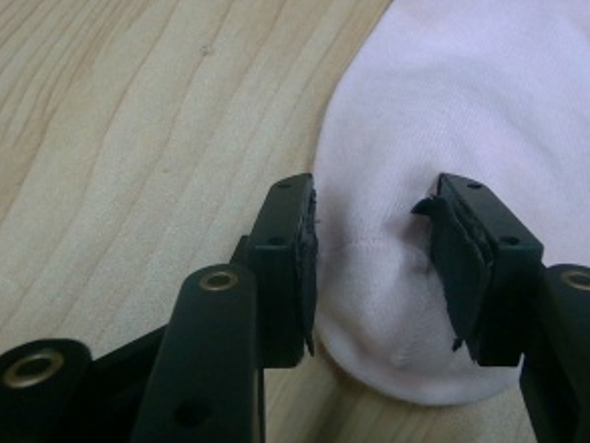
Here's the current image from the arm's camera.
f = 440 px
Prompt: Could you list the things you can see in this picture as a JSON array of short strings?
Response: ["black gripper", "pale pink sock", "wooden surface"]

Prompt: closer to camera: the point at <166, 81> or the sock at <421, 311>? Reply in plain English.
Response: Comparing the point at <166, 81> with the sock at <421, 311>, the nearer to the camera is the sock at <421, 311>.

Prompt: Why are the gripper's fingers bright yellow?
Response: They're not yellow; they're black.

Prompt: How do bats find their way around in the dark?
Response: Many bats make high-pitched calls and listen for the echoes.

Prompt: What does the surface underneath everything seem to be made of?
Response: Light wood, or a wood-look material.

